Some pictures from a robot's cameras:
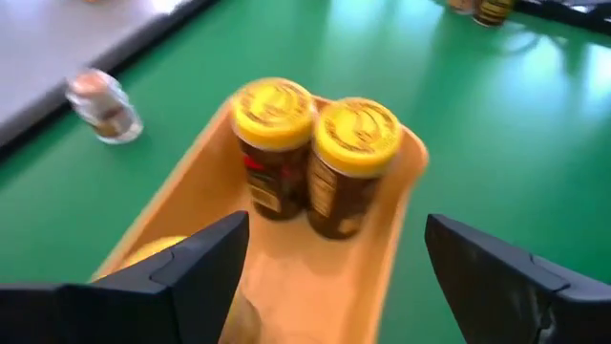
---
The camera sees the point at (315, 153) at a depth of 17.9cm.
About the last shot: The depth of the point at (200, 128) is 30.8cm.
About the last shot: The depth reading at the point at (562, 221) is 27.0cm.
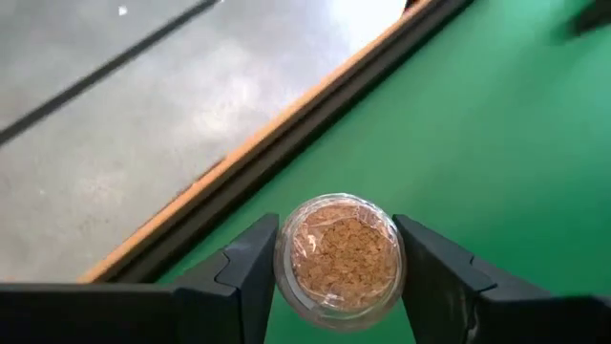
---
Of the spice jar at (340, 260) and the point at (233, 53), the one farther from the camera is the point at (233, 53).
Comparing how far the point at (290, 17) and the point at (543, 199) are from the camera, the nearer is the point at (543, 199).
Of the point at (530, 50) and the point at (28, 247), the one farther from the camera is the point at (28, 247).
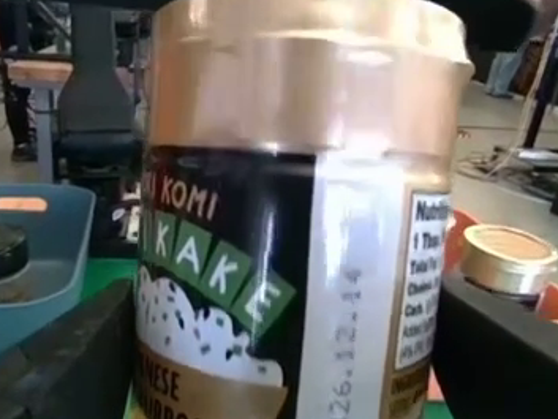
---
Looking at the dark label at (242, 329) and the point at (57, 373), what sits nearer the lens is the point at (57, 373).
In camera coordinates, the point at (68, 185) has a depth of 47.3cm.
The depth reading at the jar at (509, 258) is 35.5cm.
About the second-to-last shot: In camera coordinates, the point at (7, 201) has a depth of 109.9cm.
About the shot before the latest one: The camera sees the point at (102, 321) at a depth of 3.8cm.
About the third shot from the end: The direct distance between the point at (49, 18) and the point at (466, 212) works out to 54.3cm.
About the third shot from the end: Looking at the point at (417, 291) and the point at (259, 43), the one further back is the point at (259, 43).
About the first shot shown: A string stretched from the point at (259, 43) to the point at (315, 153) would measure 27.5cm.
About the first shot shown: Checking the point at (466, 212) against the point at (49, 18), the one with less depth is the point at (466, 212).
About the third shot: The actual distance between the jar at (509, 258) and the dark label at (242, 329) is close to 31.0cm.
